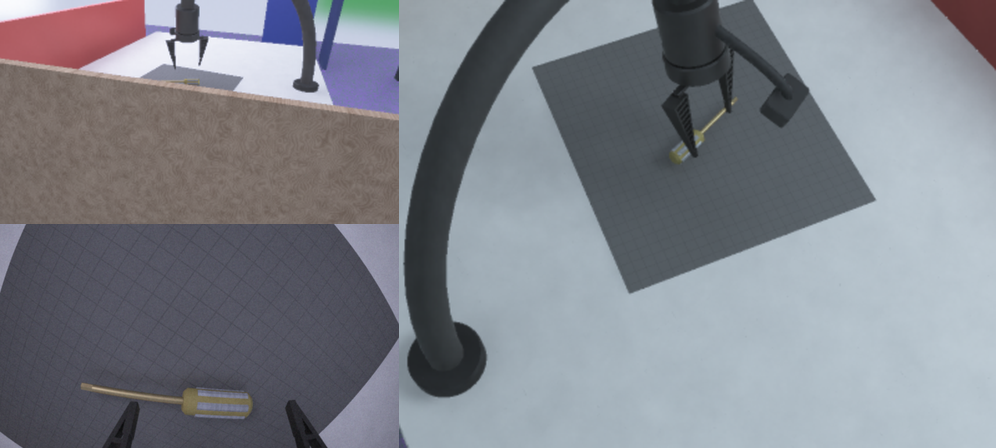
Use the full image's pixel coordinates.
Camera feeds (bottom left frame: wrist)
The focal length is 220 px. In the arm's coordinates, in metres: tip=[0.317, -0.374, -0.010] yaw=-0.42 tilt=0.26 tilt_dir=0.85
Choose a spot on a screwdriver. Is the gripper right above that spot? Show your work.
Screwdriver: pixel (192, 400)
Spot straight below the gripper: (204, 360)
Gap right in the image ≈ -0.011 m
Gap up in the image ≈ -0.022 m
Image right, in the arm's axes = (cos(yaw), sin(yaw)) = (cos(-0.42), sin(-0.42)) = (0.913, -0.408)
Image up, in the arm's axes = (-sin(yaw), cos(yaw)) = (0.408, 0.913)
Move = gap right · image right + gap up · image up = -0.011 · (0.913, -0.408) + (-0.022) · (0.408, 0.913) = (-0.019, -0.016) m
Goal = tip + move = (0.317, -0.374) + (-0.019, -0.016) = (0.298, -0.390) m
Length of the move = √((-0.019)² + (-0.016)²) = 0.025 m
Lined up (within 0.02 m)? 0.025 ≥ 0.02, so no
